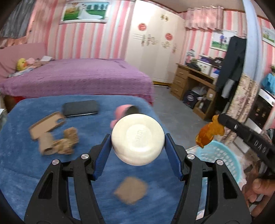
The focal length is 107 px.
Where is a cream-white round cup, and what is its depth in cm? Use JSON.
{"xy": [138, 138], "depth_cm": 10.0}
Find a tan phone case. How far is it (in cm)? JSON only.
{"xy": [47, 124], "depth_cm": 27.0}
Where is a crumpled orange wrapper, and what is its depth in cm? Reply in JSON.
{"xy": [208, 133], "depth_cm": 14.7}
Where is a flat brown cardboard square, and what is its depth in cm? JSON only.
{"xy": [131, 189], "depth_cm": 17.9}
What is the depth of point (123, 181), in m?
0.199
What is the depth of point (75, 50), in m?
2.076
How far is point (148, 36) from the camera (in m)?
2.015
